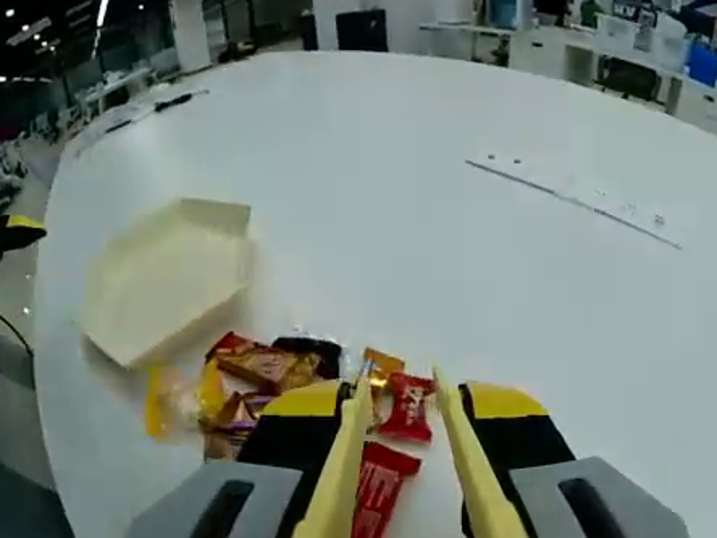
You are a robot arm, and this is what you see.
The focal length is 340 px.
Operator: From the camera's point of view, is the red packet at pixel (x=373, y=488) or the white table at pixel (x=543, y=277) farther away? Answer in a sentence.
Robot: Between the white table at pixel (x=543, y=277) and the red packet at pixel (x=373, y=488), the more distant from the lens is the white table.
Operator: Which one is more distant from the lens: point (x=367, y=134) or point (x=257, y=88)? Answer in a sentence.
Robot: Between point (x=367, y=134) and point (x=257, y=88), the object deeper in the scene is point (x=257, y=88).
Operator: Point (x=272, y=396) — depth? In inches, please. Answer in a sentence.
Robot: In this image, the depth of point (x=272, y=396) is roughly 7.6 inches.
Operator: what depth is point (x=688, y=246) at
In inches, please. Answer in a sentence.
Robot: Relative to the camera, point (x=688, y=246) sits at a depth of 9.4 inches.
